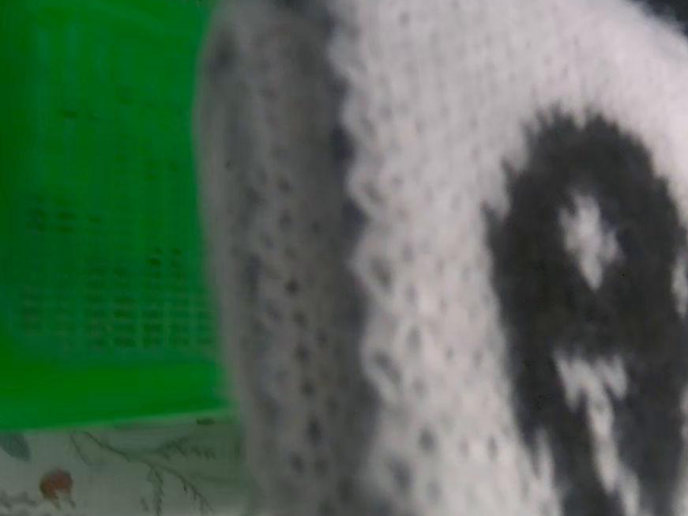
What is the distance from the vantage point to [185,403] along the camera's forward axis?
20.6cm

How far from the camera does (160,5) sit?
35.3 centimetres

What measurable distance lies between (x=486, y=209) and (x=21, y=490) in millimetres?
271

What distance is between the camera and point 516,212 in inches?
2.42

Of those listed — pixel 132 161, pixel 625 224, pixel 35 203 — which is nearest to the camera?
pixel 625 224

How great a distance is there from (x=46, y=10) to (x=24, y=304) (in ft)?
0.49

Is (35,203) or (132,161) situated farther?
(132,161)

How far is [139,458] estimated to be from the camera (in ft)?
0.92

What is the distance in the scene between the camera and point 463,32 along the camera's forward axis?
64 mm

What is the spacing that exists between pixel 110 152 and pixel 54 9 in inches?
2.96

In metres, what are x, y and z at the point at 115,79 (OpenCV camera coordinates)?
(-0.114, -0.086, 0.345)

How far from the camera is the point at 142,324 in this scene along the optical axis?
0.980 ft

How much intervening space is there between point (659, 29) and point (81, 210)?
286mm

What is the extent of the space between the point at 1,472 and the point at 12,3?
0.21 m

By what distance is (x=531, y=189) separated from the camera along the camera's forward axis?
0.06 m

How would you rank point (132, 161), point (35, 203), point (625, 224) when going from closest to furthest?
point (625, 224) → point (35, 203) → point (132, 161)

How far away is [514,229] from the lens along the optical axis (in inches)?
2.40

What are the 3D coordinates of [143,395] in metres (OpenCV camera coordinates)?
(-0.064, 0.045, 0.202)

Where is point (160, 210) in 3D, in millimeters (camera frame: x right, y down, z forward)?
(-90, -21, 325)

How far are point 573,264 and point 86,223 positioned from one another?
29.0cm

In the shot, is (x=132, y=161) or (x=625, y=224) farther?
(x=132, y=161)

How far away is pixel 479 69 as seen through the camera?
0.208ft
